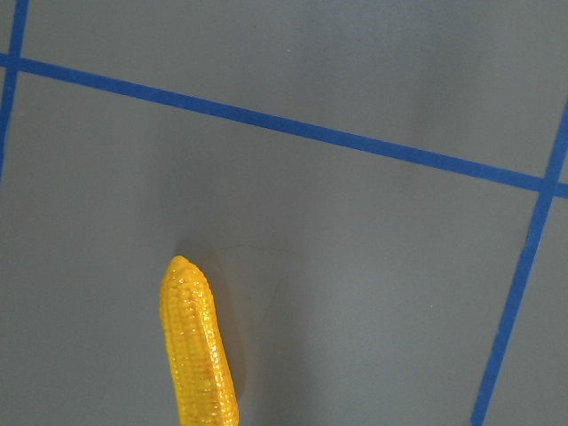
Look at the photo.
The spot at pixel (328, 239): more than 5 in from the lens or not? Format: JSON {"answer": true}
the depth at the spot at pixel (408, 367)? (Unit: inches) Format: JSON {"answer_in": 12.1}
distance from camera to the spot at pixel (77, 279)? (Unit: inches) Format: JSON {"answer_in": 12.8}
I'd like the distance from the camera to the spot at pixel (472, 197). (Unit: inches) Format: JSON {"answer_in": 11.5}
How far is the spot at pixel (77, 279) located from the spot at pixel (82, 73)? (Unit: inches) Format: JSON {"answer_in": 6.3}
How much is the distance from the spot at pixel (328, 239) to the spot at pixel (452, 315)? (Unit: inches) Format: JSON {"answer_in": 4.2}
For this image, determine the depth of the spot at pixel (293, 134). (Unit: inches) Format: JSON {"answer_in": 11.7}
